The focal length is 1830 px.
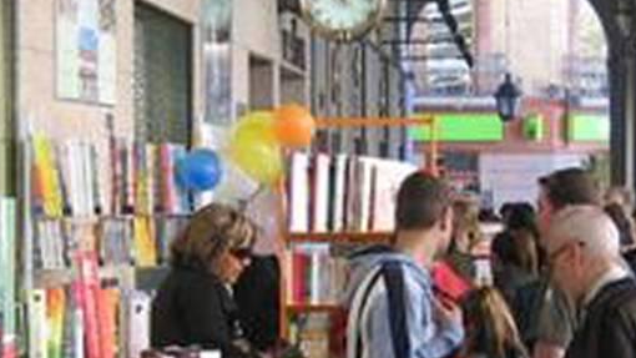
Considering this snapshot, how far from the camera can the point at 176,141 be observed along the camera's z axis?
9.53 meters

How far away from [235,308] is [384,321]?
6.17 feet

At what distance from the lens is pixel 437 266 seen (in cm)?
754

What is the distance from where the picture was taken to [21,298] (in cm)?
464

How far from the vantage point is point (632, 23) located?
76.9ft

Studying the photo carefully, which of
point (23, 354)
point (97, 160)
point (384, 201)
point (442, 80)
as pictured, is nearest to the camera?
point (23, 354)

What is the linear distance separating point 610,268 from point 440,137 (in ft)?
102

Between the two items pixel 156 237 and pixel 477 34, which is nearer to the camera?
pixel 156 237

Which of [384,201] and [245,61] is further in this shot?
[245,61]

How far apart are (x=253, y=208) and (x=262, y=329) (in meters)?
0.62

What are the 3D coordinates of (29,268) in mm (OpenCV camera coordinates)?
(-937, 292, 5936)

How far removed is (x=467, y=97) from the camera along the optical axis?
4306 cm

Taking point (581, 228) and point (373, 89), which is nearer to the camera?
point (581, 228)

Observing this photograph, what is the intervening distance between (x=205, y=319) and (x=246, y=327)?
212 centimetres

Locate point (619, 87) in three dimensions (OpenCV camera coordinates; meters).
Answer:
(4.32, -1.31, 26.20)

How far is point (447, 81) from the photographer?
4468 cm

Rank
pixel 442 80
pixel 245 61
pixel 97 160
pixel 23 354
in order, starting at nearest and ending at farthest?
pixel 23 354 < pixel 97 160 < pixel 245 61 < pixel 442 80

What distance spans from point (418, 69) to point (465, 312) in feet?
108

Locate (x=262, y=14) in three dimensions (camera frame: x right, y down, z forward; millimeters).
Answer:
(-381, -1131, 12606)

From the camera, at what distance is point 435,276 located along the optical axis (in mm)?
7350

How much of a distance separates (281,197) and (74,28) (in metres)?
2.13

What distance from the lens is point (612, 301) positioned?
4928 millimetres

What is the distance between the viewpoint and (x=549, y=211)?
750 centimetres
